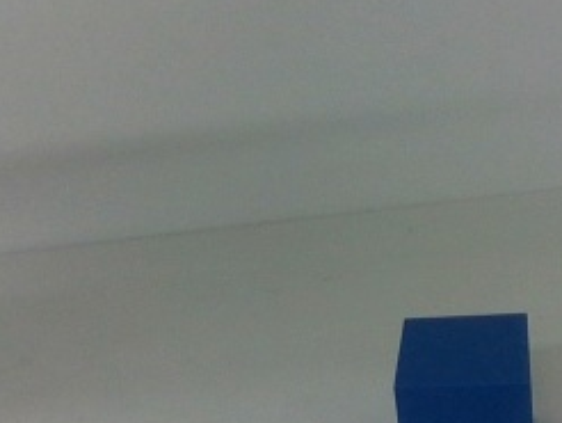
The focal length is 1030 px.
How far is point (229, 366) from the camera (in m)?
0.498
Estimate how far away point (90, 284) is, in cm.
59.8
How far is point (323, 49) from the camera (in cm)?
59.5
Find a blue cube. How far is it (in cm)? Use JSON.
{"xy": [464, 405], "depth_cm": 37.0}
